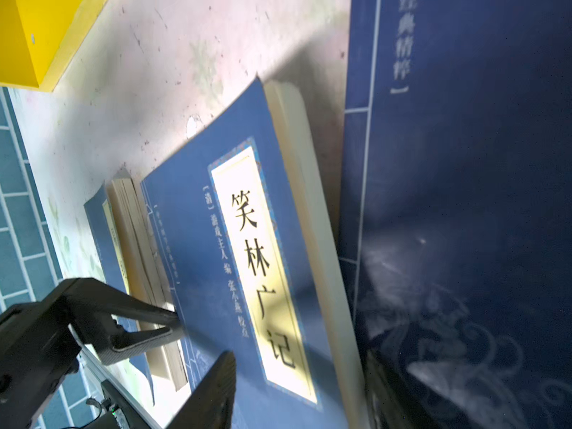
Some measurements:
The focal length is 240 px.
[request] Of the surface at (205,268) and the surface at (126,27), which one is farther from the camera?
[reply] surface at (126,27)
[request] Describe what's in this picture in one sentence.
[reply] Several blue-covered Chinese books lie on a worn pale surface, with black gripper parts at the lower edge and part of a yellow object in the top left corner.
[request] Check which of the spot at (243,267) and the surface at (526,369) is farther from the camera.
[reply] spot at (243,267)
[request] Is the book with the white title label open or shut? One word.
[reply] Shut
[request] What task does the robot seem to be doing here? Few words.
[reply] Picking up or arranging books
